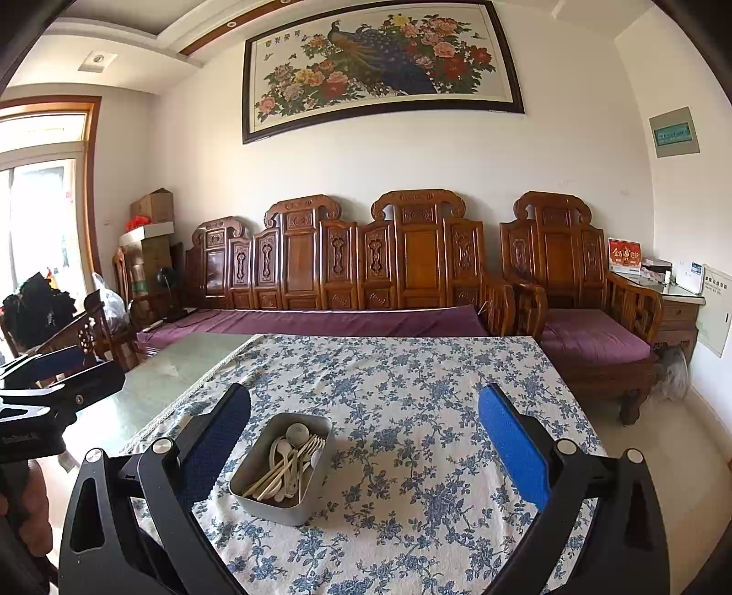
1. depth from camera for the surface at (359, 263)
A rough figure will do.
about 157 cm
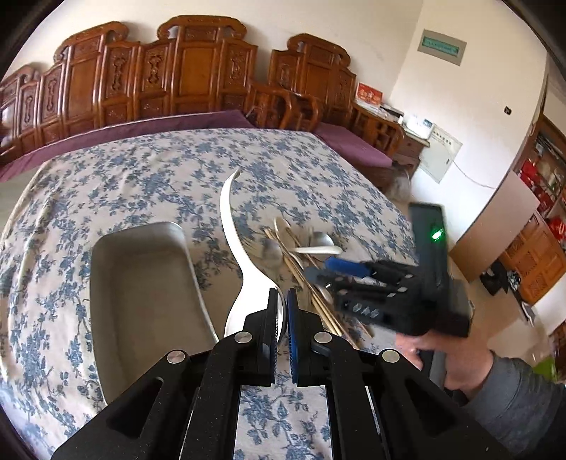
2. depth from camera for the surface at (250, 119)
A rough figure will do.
about 105 cm
